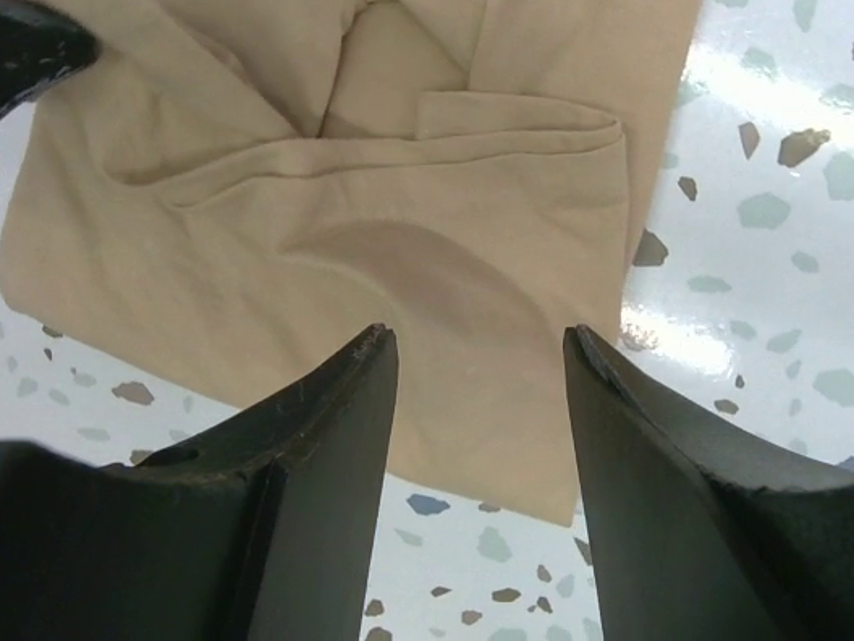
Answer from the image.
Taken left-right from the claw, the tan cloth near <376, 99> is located 40 mm to the left.
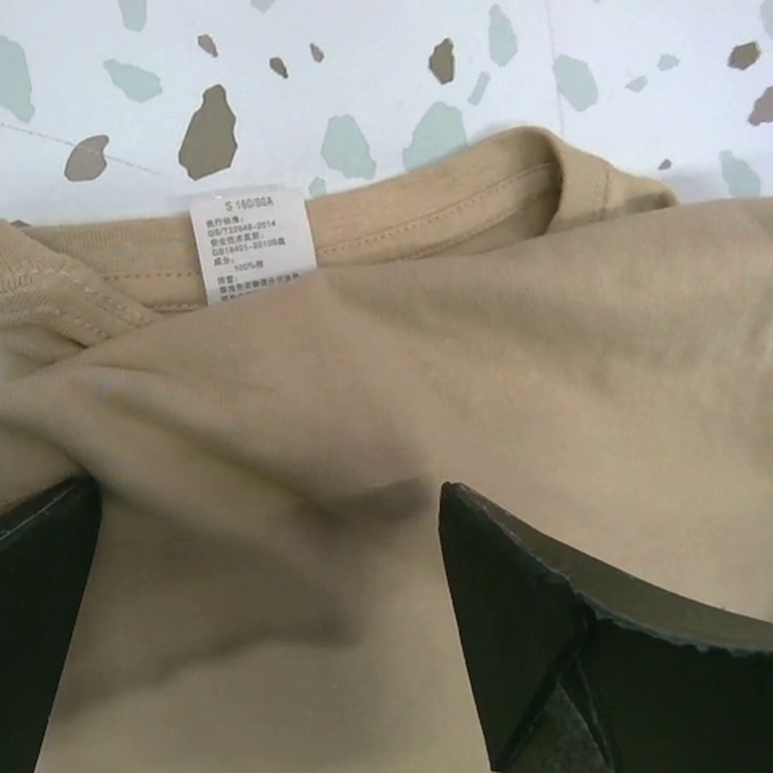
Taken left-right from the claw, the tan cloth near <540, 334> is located 74 mm to the right.
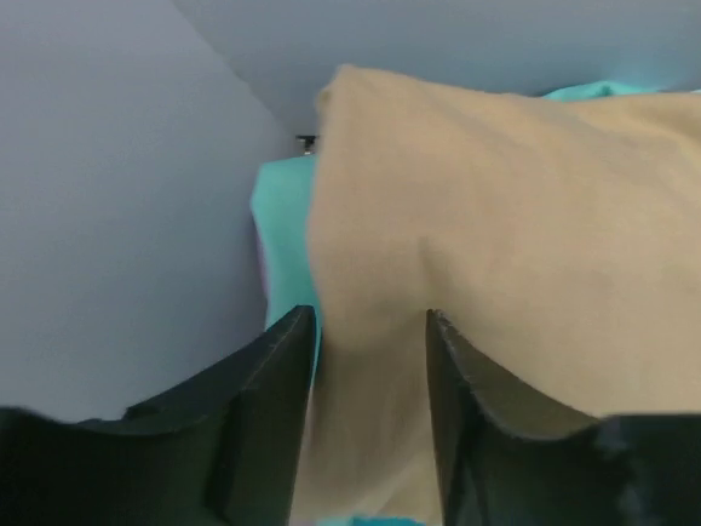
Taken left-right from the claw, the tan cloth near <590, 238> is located 86 mm to the right.
